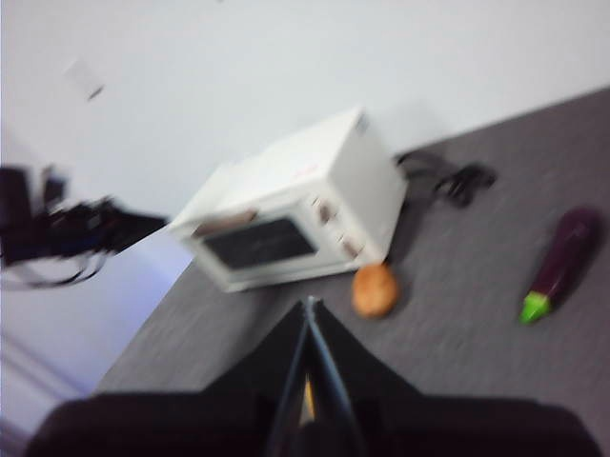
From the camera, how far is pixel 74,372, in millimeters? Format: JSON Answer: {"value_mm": 1489}
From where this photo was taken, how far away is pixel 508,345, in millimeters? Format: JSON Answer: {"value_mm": 473}
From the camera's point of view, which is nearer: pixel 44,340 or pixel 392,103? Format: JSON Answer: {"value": "pixel 392,103"}
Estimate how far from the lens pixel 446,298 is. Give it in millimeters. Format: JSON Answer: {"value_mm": 571}
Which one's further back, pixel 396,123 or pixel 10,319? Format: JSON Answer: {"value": "pixel 10,319"}
